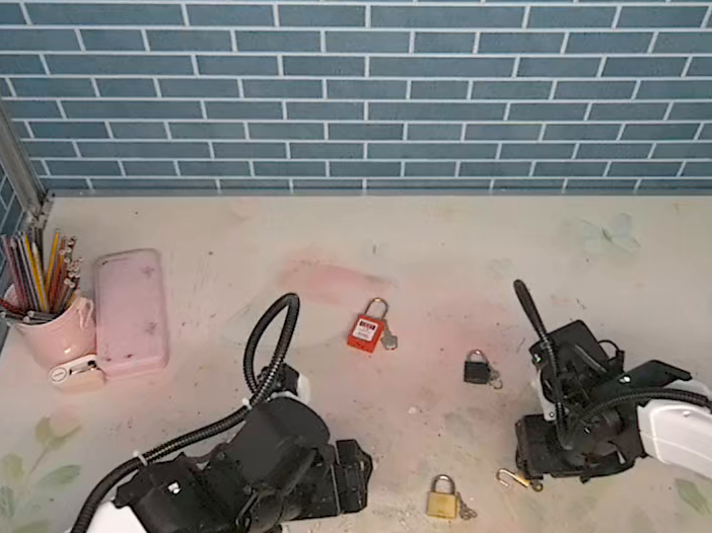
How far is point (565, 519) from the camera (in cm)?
87.8
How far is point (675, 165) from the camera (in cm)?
124.2
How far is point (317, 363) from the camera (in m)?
1.02
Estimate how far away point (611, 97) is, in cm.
113.0
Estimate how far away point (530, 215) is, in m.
1.22
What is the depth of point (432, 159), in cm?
122.9
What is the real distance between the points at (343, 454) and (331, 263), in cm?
46.7
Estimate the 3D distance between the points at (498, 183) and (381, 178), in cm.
19.9
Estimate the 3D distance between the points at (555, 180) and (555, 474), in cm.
60.7
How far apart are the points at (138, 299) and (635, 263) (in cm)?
75.3
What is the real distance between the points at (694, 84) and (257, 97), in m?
0.66
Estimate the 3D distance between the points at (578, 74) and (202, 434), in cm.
78.5
